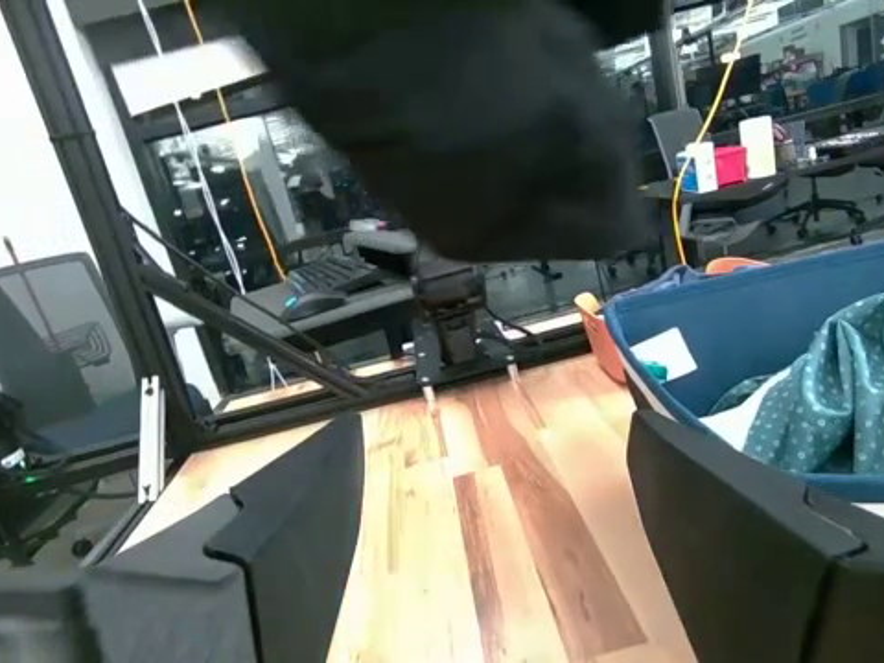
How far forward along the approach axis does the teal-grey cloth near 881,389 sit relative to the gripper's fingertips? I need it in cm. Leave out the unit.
16.9
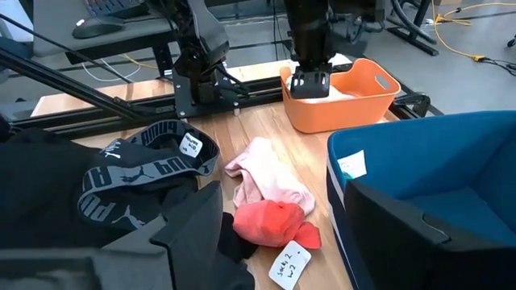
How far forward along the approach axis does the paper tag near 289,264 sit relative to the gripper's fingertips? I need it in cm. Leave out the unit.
14.3
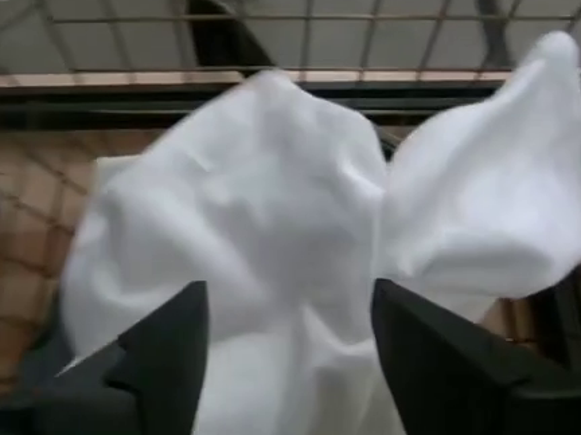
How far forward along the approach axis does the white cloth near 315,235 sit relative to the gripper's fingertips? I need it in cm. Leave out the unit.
3.7
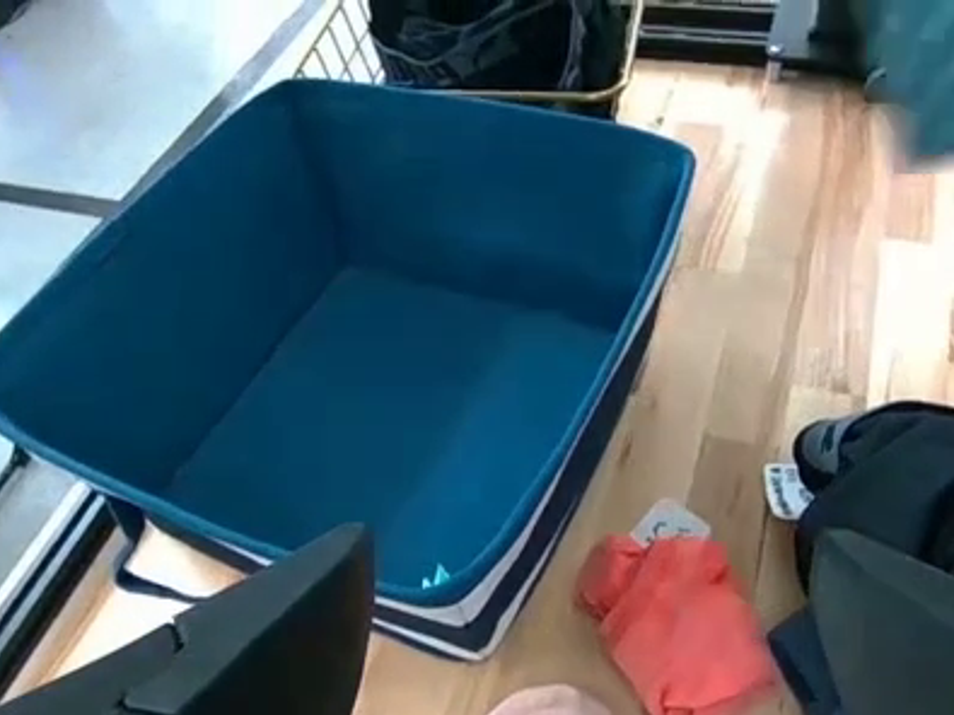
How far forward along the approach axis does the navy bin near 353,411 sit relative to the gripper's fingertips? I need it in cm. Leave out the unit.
38.6
